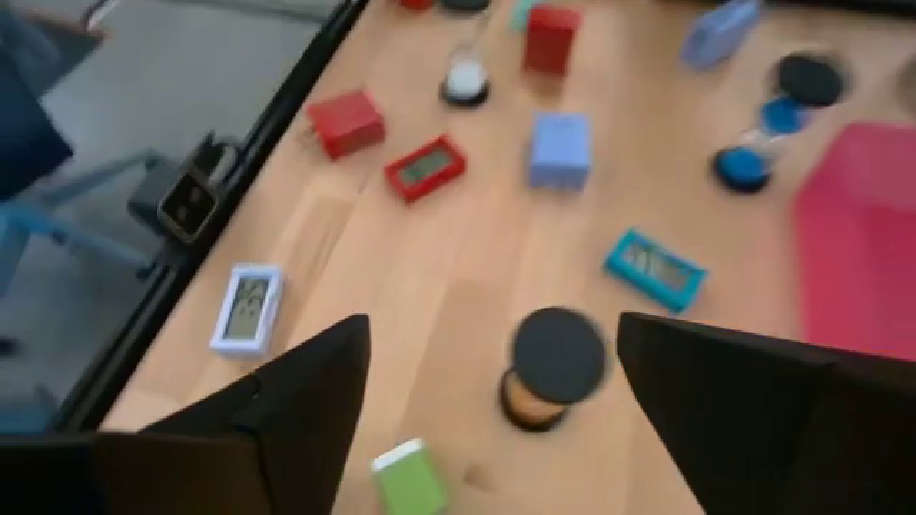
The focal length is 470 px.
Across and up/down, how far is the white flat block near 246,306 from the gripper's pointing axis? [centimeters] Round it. left by 16cm, then down by 9cm
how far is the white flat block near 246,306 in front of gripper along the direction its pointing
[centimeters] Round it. 20cm
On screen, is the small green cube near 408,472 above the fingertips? no
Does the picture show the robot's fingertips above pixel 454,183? no
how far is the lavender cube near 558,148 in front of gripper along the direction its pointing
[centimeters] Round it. 28cm
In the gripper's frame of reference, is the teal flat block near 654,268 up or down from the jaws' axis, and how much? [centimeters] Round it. down by 7cm
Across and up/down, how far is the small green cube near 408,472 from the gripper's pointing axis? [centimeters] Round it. left by 4cm, then down by 15cm
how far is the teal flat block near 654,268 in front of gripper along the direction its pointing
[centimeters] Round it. 22cm
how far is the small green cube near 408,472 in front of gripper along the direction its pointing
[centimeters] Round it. 10cm
